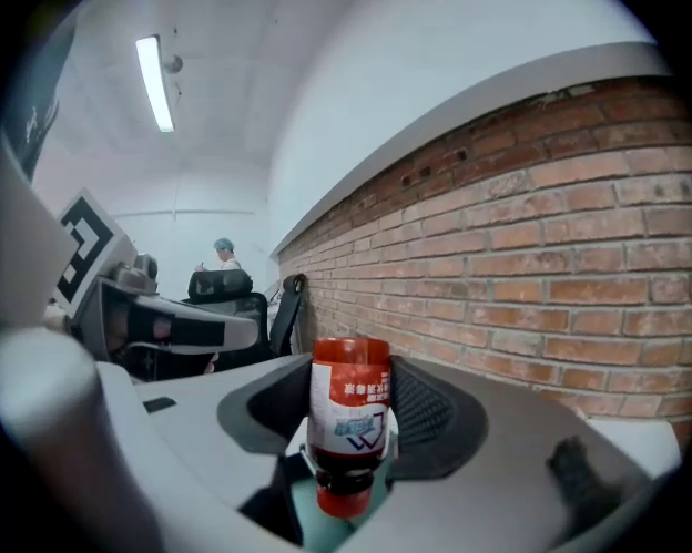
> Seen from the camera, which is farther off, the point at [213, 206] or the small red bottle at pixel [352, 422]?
point at [213, 206]
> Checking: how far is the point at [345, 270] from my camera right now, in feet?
2.8
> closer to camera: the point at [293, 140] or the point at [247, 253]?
point at [293, 140]
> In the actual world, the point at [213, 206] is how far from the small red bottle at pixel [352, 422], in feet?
10.1
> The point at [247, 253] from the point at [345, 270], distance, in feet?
7.1
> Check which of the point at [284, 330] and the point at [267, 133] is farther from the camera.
point at [267, 133]
